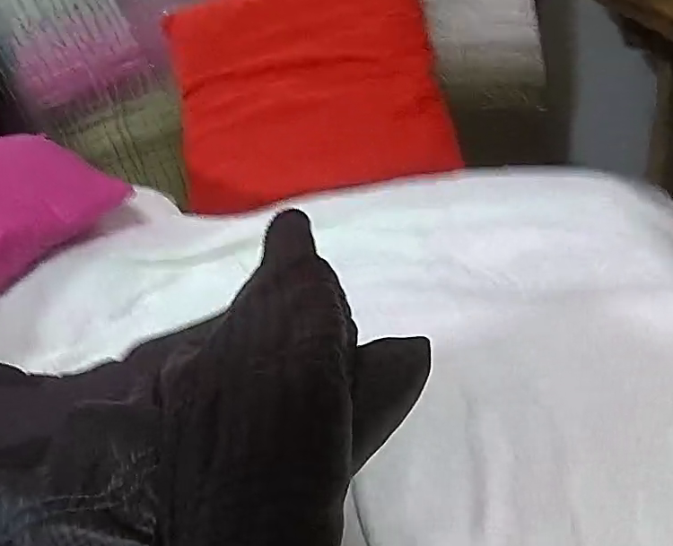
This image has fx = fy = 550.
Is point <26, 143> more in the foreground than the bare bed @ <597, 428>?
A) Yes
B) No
B
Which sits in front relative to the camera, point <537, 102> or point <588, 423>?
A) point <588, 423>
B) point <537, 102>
A
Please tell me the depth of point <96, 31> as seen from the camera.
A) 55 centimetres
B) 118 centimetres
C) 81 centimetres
C
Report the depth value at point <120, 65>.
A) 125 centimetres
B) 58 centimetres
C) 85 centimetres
C
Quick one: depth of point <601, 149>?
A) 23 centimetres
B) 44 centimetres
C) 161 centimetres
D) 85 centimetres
D
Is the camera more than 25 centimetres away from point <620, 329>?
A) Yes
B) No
A
